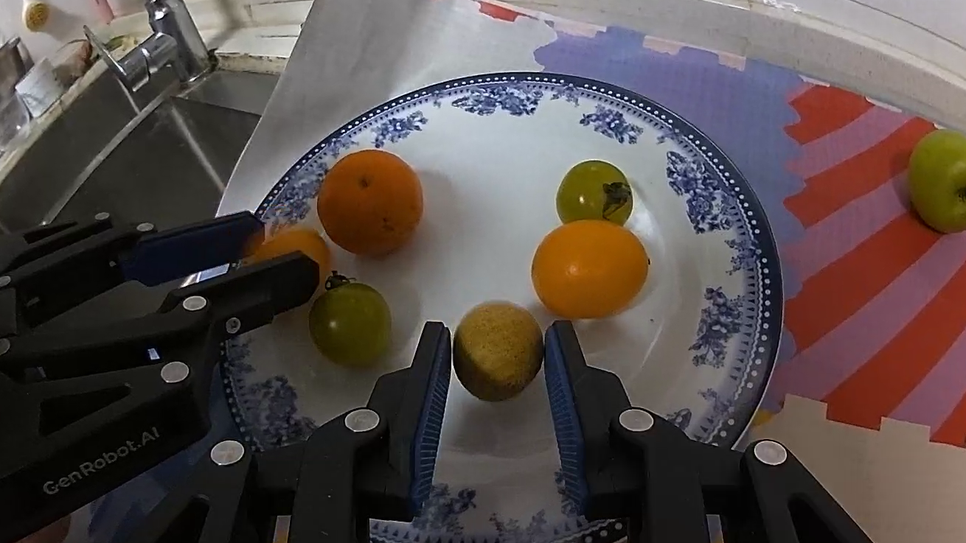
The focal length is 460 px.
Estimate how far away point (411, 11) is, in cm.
25.9
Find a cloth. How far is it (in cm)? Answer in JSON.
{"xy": [882, 295], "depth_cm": 13.3}
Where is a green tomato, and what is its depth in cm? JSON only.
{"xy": [594, 192], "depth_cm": 15.6}
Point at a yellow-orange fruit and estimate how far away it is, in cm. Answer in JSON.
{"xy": [588, 270], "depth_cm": 13.4}
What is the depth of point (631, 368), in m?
0.133
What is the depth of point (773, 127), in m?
0.201
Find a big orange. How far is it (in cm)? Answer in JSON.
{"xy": [369, 201], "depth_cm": 16.0}
